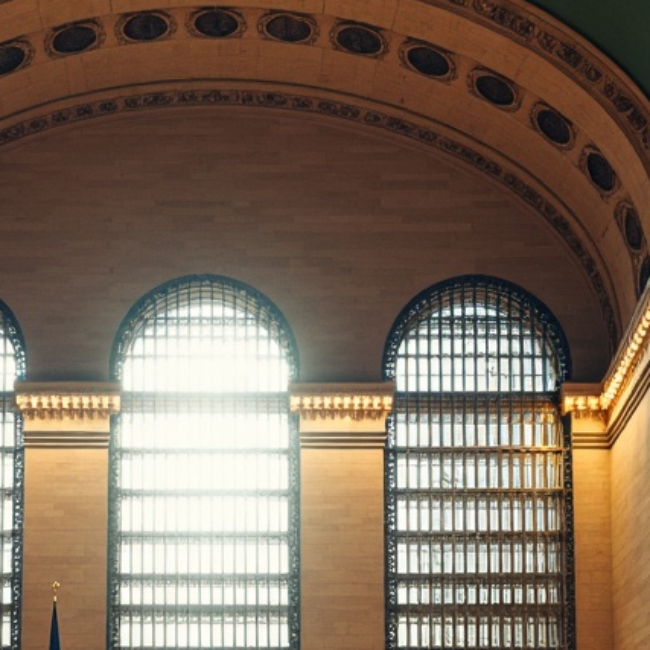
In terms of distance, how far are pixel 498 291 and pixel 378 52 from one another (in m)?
5.72

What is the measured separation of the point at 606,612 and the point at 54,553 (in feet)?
35.8

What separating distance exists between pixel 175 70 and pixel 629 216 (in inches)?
372

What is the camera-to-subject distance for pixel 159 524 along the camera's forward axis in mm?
36088

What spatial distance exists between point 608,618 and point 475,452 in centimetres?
418

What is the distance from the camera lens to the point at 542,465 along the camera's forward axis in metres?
36.9

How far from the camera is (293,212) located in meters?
37.4

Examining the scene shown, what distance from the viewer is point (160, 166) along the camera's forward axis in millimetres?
37359

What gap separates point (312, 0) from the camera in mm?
33511

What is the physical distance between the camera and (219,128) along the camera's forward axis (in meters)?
37.6

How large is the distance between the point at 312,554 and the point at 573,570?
5.15 meters

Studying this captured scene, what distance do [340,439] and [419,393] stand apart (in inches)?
76.0

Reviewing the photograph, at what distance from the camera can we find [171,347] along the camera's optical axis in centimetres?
3700

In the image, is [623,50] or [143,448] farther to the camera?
[143,448]

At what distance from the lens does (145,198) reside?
1465 inches

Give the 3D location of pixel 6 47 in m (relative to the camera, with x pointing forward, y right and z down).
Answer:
(33.95, -5.95, -5.18)

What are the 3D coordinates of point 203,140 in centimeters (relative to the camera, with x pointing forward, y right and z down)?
(3749, -251, -377)

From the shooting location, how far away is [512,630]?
118 feet

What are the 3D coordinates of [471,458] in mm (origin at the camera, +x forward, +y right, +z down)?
(36817, 2935, 2706)

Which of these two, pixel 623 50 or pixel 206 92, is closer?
pixel 623 50
